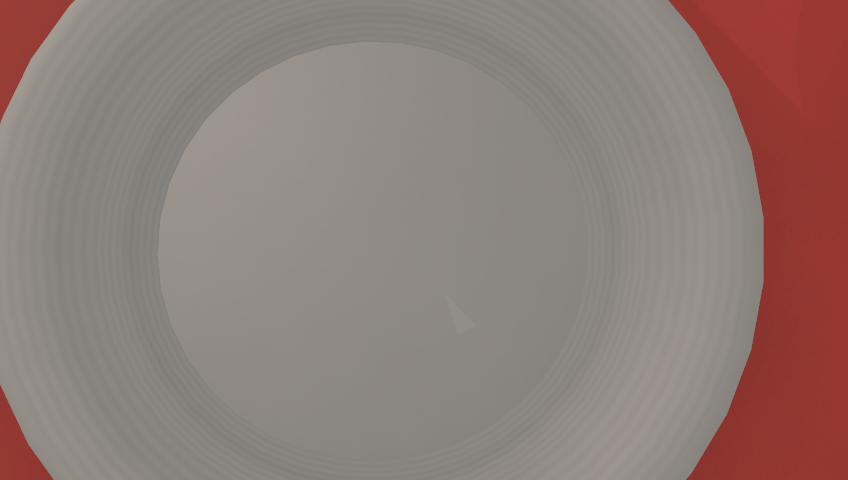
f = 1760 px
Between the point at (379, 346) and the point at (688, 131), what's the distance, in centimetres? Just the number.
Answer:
7.8
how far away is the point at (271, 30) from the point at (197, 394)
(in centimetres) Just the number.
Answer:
7.9
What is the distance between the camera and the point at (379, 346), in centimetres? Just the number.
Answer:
36.4
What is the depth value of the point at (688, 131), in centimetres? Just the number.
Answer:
36.5
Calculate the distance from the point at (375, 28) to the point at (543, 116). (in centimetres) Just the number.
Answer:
4.1
